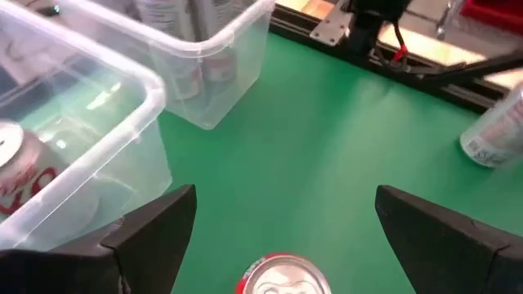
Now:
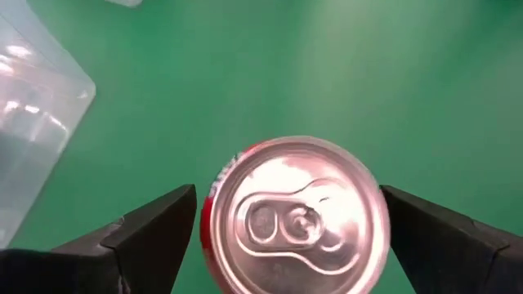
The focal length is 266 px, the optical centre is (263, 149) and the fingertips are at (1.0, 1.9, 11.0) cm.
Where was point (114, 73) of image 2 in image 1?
[186, 172]
